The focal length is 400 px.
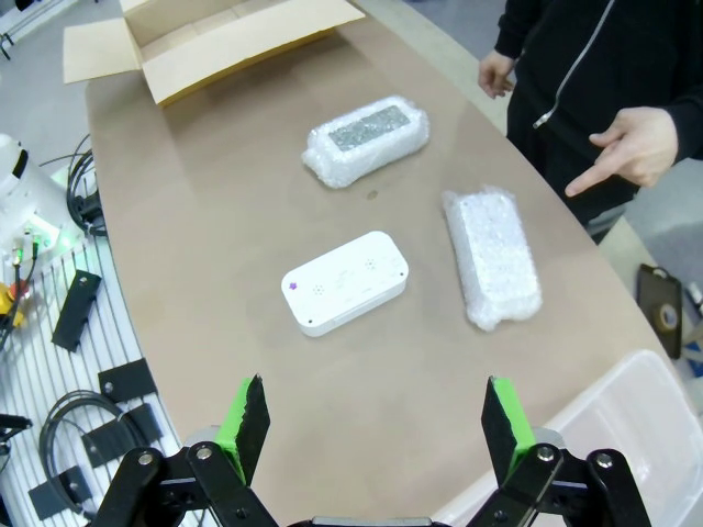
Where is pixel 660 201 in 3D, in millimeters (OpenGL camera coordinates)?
(1591, 370, -1595)

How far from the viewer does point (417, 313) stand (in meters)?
0.466

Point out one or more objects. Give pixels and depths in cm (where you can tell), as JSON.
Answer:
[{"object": "clear plastic tub", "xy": [615, 440]}, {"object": "bare white unwrapped clock", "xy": [346, 281], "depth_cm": 43.0}]

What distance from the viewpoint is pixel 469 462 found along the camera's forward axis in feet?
1.309

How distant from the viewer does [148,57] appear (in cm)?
66.9

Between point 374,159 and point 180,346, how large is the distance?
343mm

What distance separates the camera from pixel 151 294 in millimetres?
477

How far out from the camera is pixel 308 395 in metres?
0.431

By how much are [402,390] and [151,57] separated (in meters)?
0.784

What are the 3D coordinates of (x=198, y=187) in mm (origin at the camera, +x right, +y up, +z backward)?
(-221, 124, -538)

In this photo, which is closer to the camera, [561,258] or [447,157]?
[561,258]

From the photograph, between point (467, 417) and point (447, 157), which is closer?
point (467, 417)

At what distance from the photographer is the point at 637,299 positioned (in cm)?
138.8

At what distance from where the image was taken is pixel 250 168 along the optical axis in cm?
54.7

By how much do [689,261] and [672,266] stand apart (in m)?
0.142

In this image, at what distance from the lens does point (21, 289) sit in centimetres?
58.6

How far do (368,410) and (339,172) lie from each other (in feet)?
0.952
